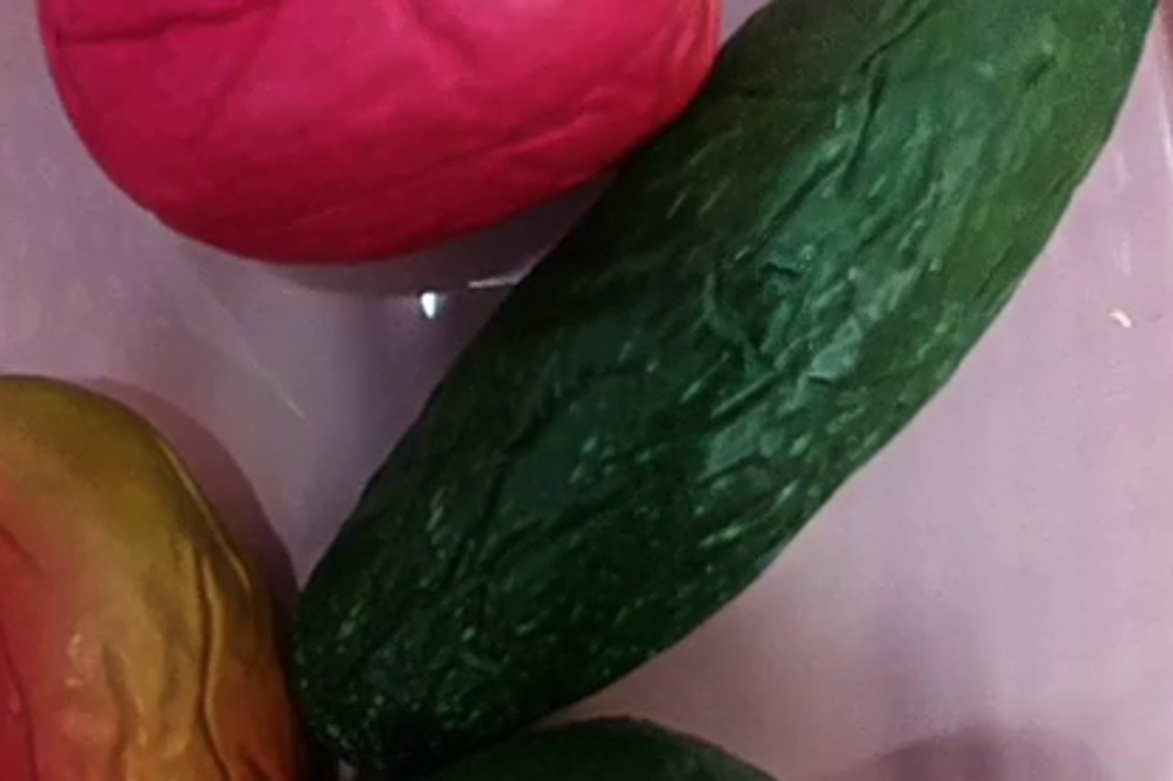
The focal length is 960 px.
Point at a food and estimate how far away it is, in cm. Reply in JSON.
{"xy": [793, 266], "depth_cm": 8.3}
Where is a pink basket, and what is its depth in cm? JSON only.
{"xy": [1126, 607], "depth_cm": 13.0}
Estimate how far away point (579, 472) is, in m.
0.090
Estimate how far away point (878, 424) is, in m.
0.094
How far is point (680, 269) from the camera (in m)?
0.086
